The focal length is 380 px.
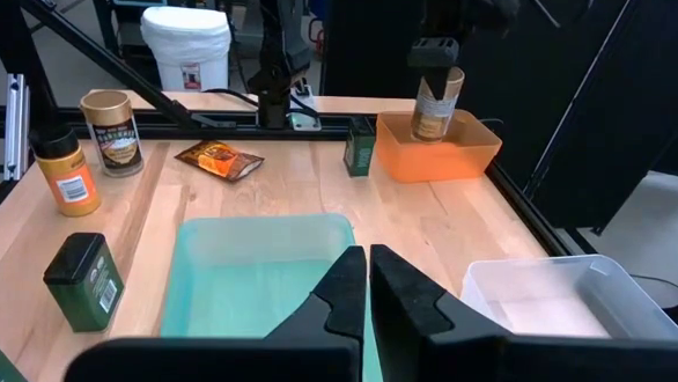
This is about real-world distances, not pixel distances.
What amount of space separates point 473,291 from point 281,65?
1.395 ft

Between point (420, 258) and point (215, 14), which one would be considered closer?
point (420, 258)

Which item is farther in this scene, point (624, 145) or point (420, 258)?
point (624, 145)

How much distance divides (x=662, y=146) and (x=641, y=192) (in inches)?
33.44

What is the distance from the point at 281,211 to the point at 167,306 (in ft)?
0.723

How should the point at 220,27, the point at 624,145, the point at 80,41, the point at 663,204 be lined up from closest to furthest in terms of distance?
the point at 80,41 → the point at 624,145 → the point at 220,27 → the point at 663,204

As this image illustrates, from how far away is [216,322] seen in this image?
38.0 centimetres

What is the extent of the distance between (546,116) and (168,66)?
5.850ft

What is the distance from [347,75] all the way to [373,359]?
50.73 inches

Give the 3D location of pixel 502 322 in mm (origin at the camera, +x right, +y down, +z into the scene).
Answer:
(182, 146, 417)

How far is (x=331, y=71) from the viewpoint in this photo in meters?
1.511

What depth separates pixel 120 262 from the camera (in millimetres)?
422

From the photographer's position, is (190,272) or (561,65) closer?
(190,272)

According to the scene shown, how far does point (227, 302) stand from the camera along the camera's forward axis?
399 mm

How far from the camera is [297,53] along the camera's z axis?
59.1 centimetres

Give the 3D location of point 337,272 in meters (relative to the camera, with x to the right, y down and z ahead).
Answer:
(0.000, 0.018, 0.084)

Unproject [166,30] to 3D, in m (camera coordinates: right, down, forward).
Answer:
(-0.837, -0.774, 1.781)

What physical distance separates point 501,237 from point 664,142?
155.1 centimetres

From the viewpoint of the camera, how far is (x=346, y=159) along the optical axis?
626mm

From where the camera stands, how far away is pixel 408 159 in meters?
0.590

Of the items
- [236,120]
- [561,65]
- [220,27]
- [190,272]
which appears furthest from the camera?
[220,27]

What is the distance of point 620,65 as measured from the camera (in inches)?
51.77

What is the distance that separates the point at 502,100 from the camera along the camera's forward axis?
4.541 feet
